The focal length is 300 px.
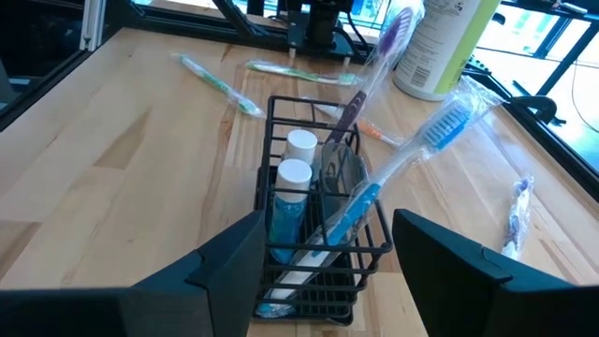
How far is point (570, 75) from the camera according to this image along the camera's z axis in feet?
10.52

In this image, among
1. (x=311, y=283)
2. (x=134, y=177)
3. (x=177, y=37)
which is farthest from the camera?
(x=177, y=37)

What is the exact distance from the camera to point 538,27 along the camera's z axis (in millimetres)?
3271

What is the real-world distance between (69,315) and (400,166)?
0.17m

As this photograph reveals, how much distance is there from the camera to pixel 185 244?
10.26 inches

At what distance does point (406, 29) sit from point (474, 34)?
367 millimetres

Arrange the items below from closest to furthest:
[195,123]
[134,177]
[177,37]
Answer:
1. [134,177]
2. [195,123]
3. [177,37]

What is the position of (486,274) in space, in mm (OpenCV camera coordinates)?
(37, 22, 61)

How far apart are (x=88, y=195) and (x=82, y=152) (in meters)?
0.07

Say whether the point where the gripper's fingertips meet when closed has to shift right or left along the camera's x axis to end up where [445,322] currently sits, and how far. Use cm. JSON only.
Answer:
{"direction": "right", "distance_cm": 2.4}

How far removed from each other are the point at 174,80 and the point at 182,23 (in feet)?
0.60

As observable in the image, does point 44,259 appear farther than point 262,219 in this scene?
Yes

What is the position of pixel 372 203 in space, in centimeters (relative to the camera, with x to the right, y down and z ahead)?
(4.1, 2.2, 18.8)

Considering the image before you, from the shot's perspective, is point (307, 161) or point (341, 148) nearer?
point (307, 161)

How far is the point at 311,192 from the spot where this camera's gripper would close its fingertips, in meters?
0.09

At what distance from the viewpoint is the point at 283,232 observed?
0.703 ft

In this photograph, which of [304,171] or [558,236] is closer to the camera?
[304,171]

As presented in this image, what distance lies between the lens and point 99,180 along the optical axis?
292 millimetres

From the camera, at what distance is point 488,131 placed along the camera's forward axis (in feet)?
1.66

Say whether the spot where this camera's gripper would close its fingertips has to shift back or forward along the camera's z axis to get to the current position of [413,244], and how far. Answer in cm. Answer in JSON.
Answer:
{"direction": "back", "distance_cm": 1.9}

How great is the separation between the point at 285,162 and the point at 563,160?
0.49m

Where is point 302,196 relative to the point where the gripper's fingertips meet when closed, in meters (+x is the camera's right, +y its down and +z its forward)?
(-0.012, 0.000, 0.093)

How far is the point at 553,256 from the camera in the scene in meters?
0.33

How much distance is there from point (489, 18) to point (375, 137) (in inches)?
10.36

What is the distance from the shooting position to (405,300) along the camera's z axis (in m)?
0.26

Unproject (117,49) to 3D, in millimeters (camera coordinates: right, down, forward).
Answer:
(-303, -192, 485)

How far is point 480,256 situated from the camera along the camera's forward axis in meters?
0.07
